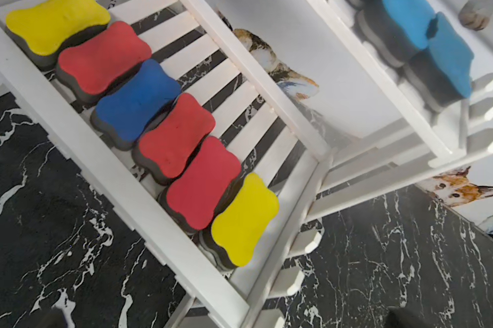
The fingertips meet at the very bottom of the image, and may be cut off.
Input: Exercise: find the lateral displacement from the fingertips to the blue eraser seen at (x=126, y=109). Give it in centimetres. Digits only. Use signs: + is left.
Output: +7.2
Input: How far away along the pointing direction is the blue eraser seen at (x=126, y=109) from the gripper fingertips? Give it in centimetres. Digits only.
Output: 15.8
